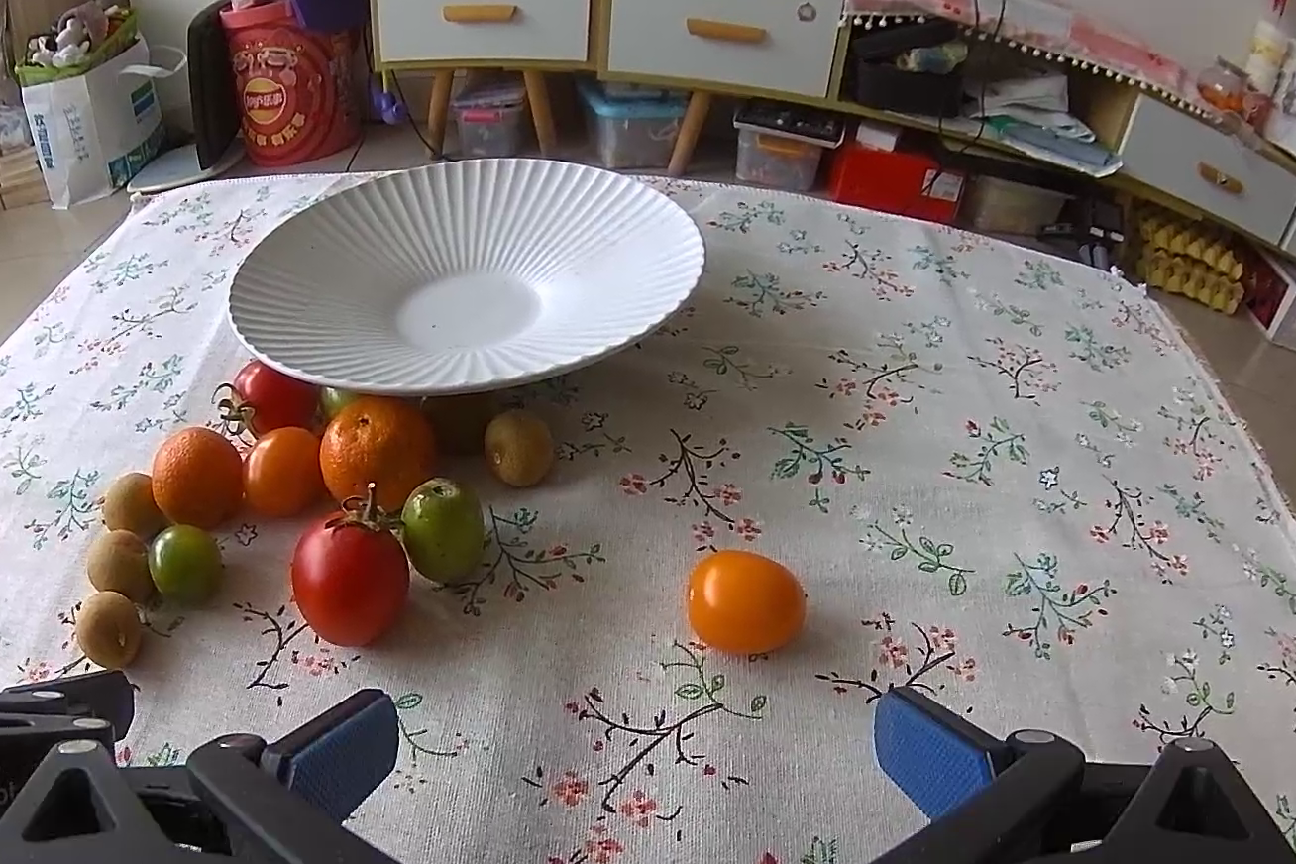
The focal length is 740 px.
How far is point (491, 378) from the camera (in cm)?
23.7
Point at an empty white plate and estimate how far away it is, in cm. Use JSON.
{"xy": [325, 285], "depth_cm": 30.8}
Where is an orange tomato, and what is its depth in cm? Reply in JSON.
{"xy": [746, 601], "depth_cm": 21.6}
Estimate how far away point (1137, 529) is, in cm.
27.1
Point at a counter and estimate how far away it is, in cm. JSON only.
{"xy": [1038, 465], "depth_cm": 29.3}
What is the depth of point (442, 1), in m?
0.938
